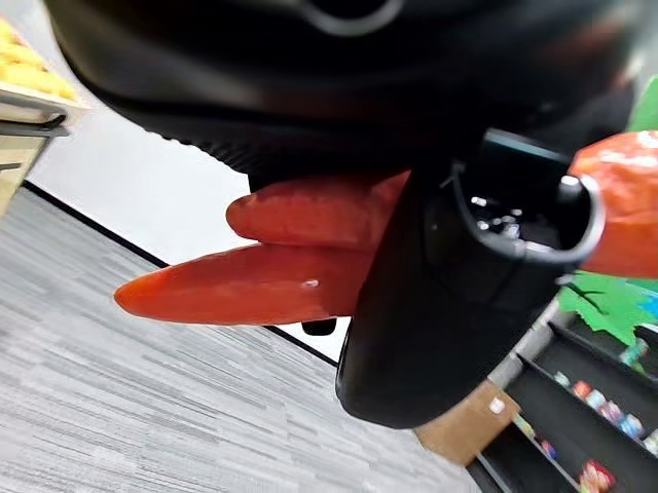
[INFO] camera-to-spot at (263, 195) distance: 0.100 m
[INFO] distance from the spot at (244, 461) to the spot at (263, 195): 1.215 m
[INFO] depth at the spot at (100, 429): 0.815 m
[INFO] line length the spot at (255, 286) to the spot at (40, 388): 1.073 m
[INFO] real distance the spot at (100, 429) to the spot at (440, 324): 1.090 m
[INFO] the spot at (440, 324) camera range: 0.069 m
